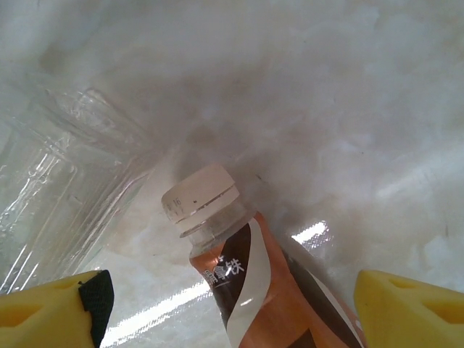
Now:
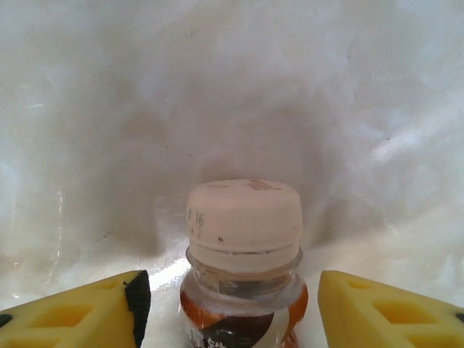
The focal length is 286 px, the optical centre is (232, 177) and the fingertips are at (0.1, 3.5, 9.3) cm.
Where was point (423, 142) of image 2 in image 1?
[388, 158]
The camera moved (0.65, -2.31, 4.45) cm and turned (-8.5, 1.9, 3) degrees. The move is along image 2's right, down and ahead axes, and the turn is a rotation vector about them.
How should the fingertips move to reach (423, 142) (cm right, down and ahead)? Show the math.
Match in image 1: (388, 158)
Lens distortion: small
Corrected for the turn = (388, 158) rotated by (8.5, -1.9, -3) degrees = (377, 107)
Shift in x = 377 - 423 = -46 px
Pixels from centre = 377 - 232 = 145 px
Depth = (focal length · move right - pixels from centre · move ahead) / shift = (286 · 0.65 - 145 · 4.45) / (-46) = (185.9 - 645.25) / (-46) = -459.35 / (-46) = 10.0 cm
Right of the camera = (x - centre x) · depth / focal length = (423 - 232) · 10.0 / 286 = 6.7 cm
Down from the camera = (y - centre y) · depth / focal length = (142 - 177) · 10.0 / 286 = -1.2 cm
Offset = (right, down, depth) - fingertips = (6.7, -1.2, 10.0) - (0.1, 3.5, 9.3) = (6.6, -4.7, 0.7) cm
Between the fingers? no
